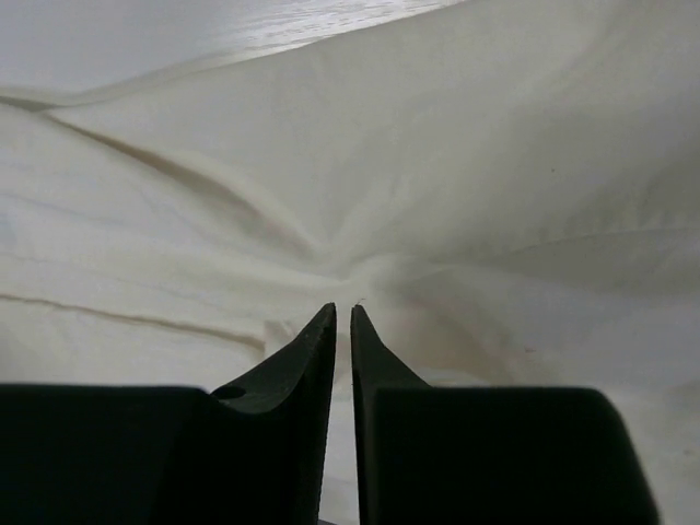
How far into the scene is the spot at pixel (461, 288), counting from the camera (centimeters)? 17.8 centimeters from the camera.
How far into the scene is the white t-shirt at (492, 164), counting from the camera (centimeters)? That's 15.0 centimeters.
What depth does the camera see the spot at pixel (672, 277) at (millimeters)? Roughly 147 millimeters from the viewpoint.
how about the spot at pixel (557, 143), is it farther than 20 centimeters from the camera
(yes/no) no
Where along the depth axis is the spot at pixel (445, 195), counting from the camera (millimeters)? About 161 millimeters.
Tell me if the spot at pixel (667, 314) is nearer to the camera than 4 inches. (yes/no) no
